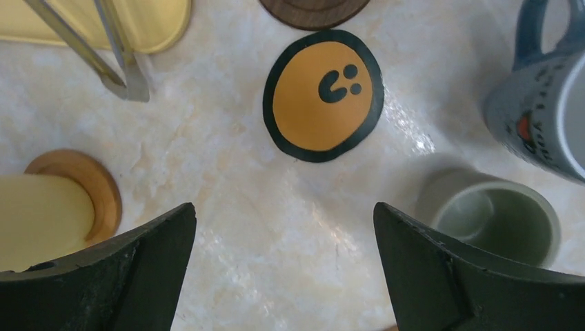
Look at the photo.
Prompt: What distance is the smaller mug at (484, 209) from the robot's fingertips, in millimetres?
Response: About 142 millimetres

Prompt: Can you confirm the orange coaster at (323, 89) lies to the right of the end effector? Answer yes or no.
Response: Yes

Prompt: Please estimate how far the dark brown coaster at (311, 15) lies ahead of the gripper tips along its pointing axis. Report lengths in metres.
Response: About 0.122 metres

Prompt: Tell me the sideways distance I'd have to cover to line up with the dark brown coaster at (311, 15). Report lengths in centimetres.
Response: 1.7 centimetres to the right

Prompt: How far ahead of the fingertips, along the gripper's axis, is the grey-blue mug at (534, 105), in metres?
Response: About 0.020 metres

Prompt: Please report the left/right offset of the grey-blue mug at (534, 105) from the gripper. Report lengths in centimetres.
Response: 10.7 centimetres to the right

